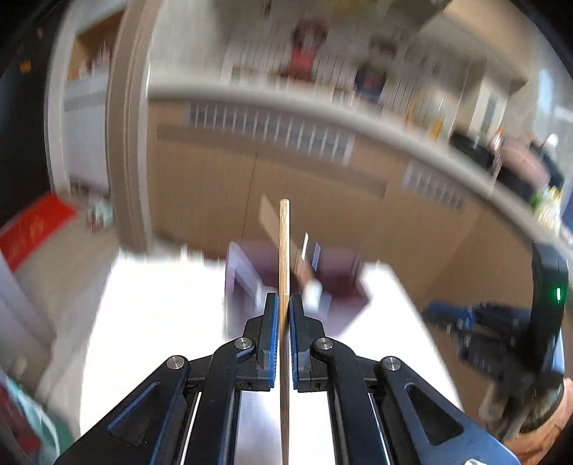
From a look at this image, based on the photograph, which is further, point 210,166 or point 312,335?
point 210,166

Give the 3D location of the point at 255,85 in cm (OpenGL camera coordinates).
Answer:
(-9.0, 47.7, -53.7)

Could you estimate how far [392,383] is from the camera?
55 mm

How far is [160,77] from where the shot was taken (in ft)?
1.781

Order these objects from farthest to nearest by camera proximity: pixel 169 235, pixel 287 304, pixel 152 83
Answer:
pixel 169 235
pixel 152 83
pixel 287 304

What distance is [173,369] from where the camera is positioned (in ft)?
0.200

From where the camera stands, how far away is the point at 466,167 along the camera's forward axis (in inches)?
20.40

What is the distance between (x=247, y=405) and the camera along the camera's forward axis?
0.714ft

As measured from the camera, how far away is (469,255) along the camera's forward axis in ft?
2.097

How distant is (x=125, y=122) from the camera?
1.859ft

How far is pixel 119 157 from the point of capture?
64.5 cm

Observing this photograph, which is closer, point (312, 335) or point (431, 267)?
point (312, 335)

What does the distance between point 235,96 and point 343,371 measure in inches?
29.93

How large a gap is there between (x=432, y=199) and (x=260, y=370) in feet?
2.629

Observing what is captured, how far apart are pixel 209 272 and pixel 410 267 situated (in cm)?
79.4

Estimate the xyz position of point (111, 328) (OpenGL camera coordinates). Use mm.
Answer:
(-256, -125, -233)

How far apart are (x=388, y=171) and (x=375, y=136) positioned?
12.0 cm

